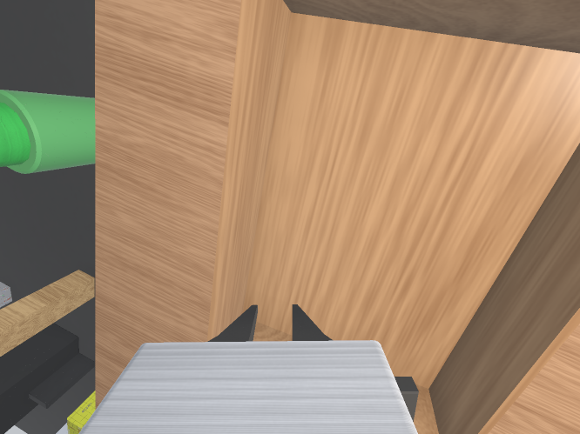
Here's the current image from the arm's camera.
depth to the bin at pixel (419, 177) (metres) = 0.197
lens-to-surface at (120, 300) distance (metres) = 0.356
the bin at pixel (419, 177) / the surface at (3, 363) distance (metres) = 2.872
